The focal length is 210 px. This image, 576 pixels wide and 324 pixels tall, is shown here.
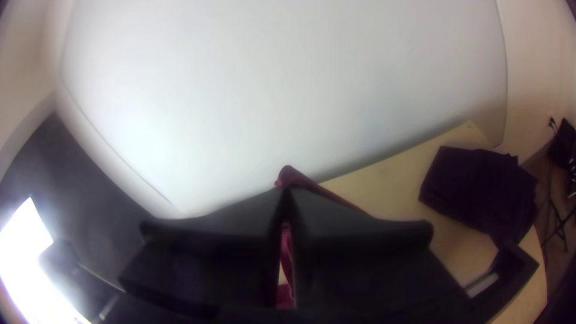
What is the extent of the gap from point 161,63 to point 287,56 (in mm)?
432

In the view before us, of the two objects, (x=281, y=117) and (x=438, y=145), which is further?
(x=281, y=117)

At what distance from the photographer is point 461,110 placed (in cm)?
51.1

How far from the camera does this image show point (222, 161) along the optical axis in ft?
2.641

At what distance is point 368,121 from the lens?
0.598 m

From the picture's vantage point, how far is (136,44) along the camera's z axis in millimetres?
532

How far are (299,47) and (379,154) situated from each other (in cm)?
44.5

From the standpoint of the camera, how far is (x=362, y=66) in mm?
500

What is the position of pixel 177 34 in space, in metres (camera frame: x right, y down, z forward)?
(-0.338, -0.313, 0.503)

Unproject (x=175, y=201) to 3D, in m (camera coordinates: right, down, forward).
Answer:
(-0.731, 0.413, 1.147)

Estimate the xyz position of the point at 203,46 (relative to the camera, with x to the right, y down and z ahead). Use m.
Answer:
(-0.248, -0.265, 0.522)

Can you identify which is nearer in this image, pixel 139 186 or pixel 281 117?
pixel 281 117

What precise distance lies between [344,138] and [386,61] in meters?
0.281

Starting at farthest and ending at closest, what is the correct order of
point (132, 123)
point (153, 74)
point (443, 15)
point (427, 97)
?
1. point (132, 123)
2. point (153, 74)
3. point (427, 97)
4. point (443, 15)

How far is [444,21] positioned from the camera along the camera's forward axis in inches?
14.53

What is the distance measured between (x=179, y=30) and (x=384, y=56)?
590 mm

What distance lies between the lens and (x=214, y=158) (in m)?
0.808

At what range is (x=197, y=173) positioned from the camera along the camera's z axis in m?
0.893

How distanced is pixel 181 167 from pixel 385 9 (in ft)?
3.342

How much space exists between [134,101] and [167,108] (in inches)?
7.83

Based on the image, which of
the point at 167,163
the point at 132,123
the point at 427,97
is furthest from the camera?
the point at 167,163

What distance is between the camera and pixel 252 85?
22.90 inches
